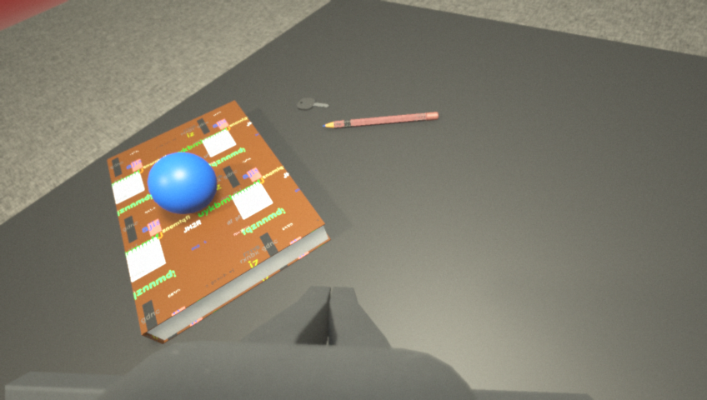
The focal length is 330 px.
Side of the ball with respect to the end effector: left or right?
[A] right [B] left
B
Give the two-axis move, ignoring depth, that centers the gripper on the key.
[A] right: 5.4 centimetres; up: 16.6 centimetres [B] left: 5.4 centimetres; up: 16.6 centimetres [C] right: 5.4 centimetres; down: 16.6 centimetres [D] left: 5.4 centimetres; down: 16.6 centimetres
B
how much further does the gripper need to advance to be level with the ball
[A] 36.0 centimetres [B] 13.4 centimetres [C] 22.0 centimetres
B
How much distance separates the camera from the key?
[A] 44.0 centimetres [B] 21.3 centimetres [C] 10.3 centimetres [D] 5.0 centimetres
A
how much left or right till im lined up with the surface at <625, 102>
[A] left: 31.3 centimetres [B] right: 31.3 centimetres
B
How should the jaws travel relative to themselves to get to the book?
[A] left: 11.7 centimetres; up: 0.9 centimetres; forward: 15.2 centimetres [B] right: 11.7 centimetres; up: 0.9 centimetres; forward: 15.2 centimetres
A
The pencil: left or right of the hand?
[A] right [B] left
A
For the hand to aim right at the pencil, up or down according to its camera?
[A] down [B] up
B
